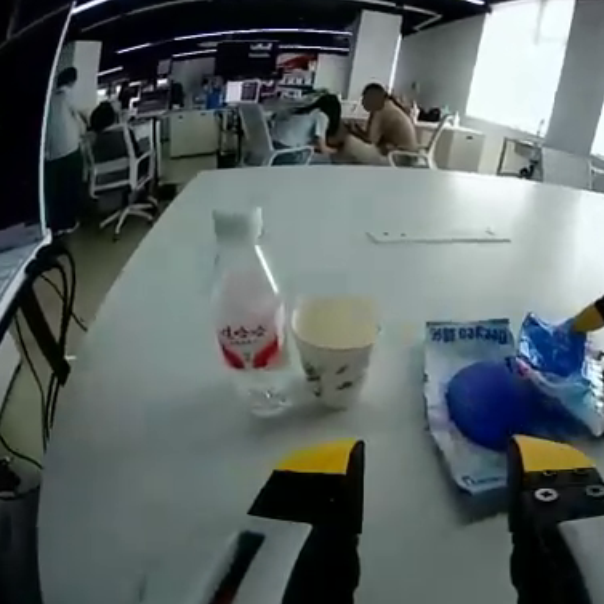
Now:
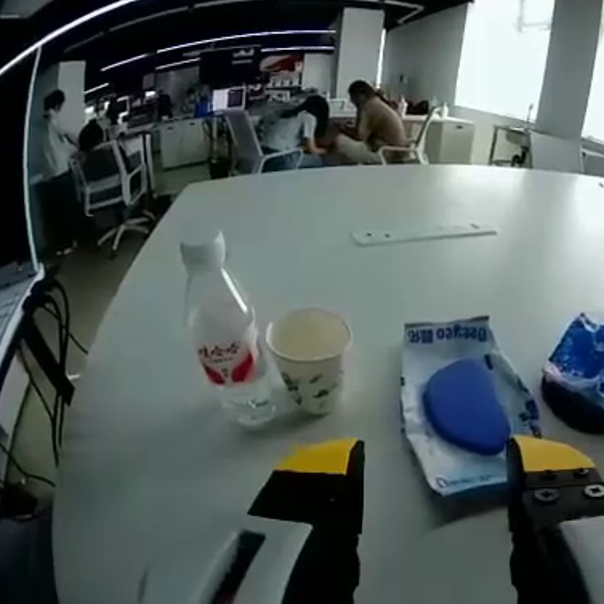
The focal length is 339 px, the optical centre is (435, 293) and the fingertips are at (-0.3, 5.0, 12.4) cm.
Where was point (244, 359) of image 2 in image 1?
[269, 343]
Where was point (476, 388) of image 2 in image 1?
[498, 389]
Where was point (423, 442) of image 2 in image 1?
[448, 440]
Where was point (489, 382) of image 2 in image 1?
[510, 383]
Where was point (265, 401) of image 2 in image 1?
[281, 391]
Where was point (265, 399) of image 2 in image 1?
[281, 389]
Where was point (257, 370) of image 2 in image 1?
[280, 357]
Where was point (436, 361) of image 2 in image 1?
[458, 360]
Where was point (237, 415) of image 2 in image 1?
[252, 404]
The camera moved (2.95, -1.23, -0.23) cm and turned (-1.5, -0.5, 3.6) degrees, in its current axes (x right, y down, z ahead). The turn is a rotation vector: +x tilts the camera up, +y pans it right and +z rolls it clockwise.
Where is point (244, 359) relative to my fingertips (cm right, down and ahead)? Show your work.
Same point in image 1: (269, 343)
Lens distortion: too large to triangulate
Depth ≈ 21.7 cm
Right of the camera ≈ -14.1 cm
Down from the camera ≈ 4.9 cm
From the fingertips = (right, down, depth) − fingertips = (-14.1, 4.9, 21.7) − (-0.3, 5.0, 12.4) = (-13.8, -0.1, 9.3) cm
Between the fingers? no
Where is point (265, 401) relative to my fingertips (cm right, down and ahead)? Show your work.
Same point in image 1: (281, 391)
Lens distortion: too large to triangulate
Depth ≈ 25.5 cm
Right of the camera ≈ -14.7 cm
Down from the camera ≈ 9.3 cm
From the fingertips = (right, down, depth) − fingertips = (-14.7, 9.3, 25.5) − (-0.3, 5.0, 12.4) = (-14.4, 4.3, 13.1) cm
Between the fingers? no
